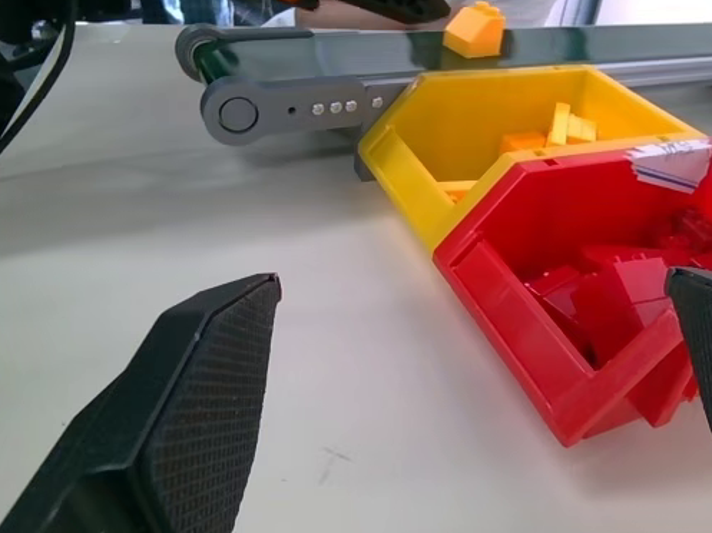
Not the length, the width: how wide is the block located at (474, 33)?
4.3 cm.
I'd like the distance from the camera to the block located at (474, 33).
41.3 cm.
